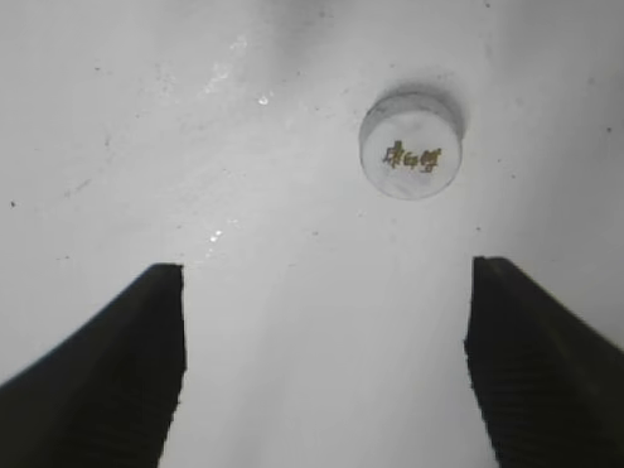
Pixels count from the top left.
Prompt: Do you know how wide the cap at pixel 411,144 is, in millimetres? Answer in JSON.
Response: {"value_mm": 28}

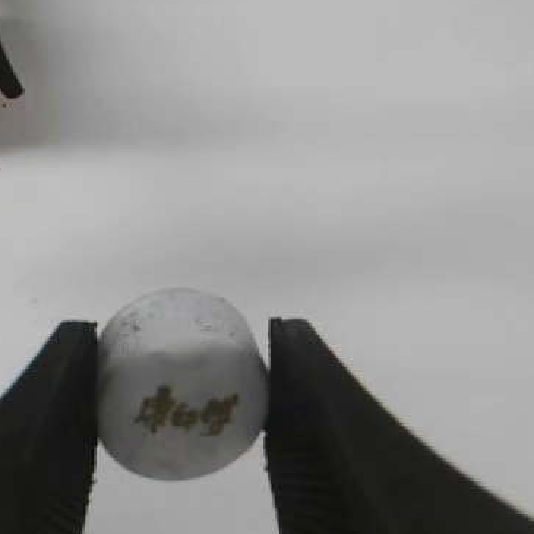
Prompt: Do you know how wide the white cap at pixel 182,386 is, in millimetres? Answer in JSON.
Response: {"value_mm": 26}

